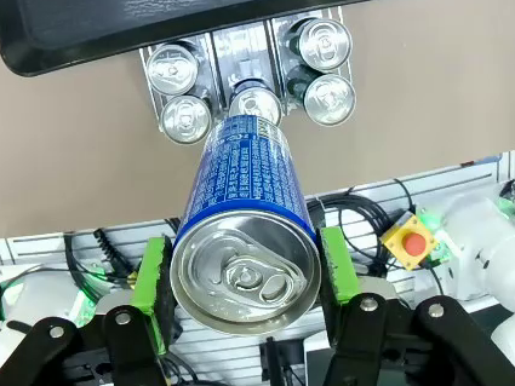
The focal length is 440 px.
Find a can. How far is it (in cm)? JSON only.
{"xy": [172, 65], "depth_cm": 43.0}
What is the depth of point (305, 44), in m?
0.402
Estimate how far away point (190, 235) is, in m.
0.140
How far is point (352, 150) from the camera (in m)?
0.572
